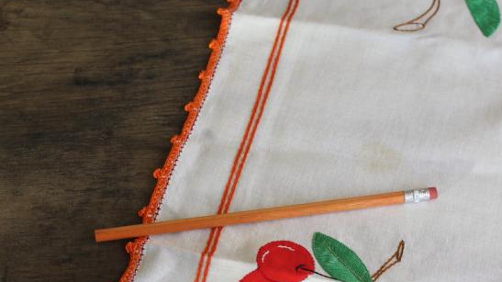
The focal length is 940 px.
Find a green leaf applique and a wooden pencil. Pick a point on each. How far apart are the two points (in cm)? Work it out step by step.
Green leaf applique: at (340, 261), depth ≈ 51.0 cm
Wooden pencil: at (265, 215), depth ≈ 52.0 cm
Offset across the image ≈ 4.7 cm
Depth offset = 52.0 - 51.0 = 1.0 cm
Total distance = √(offset across the image² + depth offset²) = √(4.7² + 1.0²) = 4.8 cm
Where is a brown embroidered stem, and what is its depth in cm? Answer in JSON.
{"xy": [389, 262], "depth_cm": 50.8}
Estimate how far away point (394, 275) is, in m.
0.50
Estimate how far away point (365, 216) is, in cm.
52.3
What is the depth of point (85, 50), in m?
0.60
